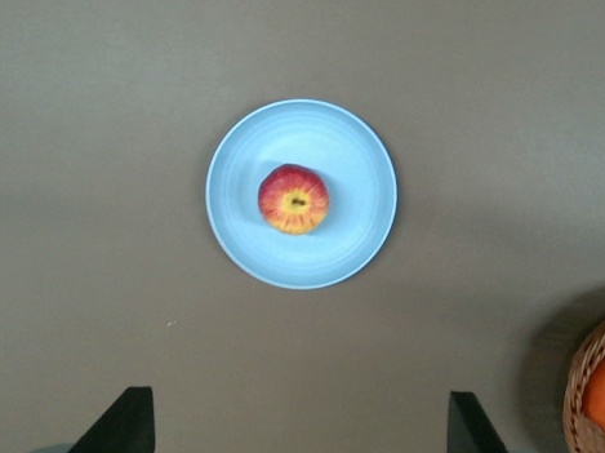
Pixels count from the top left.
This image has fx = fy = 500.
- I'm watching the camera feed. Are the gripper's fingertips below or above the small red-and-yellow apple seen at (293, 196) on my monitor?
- In the shot, the gripper's fingertips are below the small red-and-yellow apple seen at (293, 196).
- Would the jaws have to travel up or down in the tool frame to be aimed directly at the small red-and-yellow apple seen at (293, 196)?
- Move the gripper up.
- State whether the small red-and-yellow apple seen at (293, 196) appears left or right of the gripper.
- Left, I think.
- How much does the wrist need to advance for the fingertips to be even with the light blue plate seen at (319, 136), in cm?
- Estimated 38.1 cm.
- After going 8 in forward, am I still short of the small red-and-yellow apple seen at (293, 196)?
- Yes
